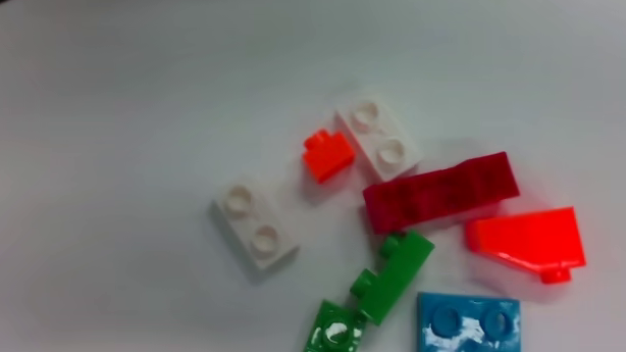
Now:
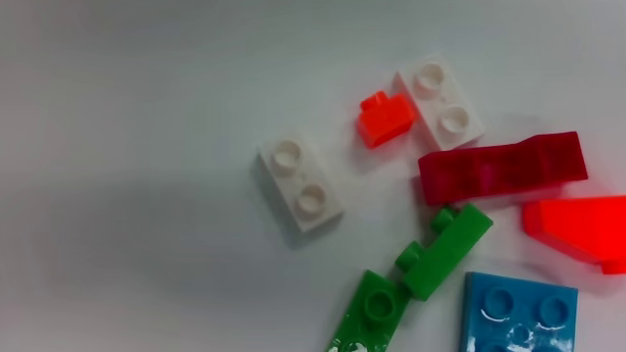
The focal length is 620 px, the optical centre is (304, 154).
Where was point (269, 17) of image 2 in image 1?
[213, 66]
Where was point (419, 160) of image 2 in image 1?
[363, 191]
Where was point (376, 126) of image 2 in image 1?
[320, 164]
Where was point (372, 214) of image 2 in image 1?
[325, 246]
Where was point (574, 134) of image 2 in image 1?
[503, 154]
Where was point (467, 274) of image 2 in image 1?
[418, 294]
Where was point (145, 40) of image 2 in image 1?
[96, 98]
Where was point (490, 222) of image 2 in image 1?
[432, 246]
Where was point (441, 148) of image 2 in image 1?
[383, 178]
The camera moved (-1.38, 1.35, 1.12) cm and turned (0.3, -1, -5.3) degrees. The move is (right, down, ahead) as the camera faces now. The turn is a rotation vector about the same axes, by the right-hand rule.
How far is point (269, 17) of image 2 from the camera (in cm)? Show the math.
In image 1: (213, 66)
Lens distortion: small
With the camera's turn undone = (213, 66) rotated by (-0.3, 1, 5.3) degrees = (232, 62)
Disparity in y = 62 - 17 = 45 px
Pixels from centre = 62 - 154 = -92 px
Depth = (focal length * move down - pixels from centre * move ahead) / disparity = (620 * 1.35 - (-92) * 1.12) / 45 = (837 - (-103.04)) / 45 = 940.04 / 45 = 20.9 cm
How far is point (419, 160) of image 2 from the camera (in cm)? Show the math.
In image 1: (363, 191)
Lens distortion: small
With the camera's turn undone = (363, 191) rotated by (-0.3, 1, 5.3) degrees = (370, 200)
Disparity in x = 370 - 419 = -49 px
Pixels from centre = 370 - 304 = 66 px
Depth = (focal length * move right - pixels from centre * move ahead) / disparity = (620 * (-1.38) - 66 * 1.12) / (-49) = (-855.6 - 73.92) / (-49) = -929.52 / (-49) = 19.0 cm
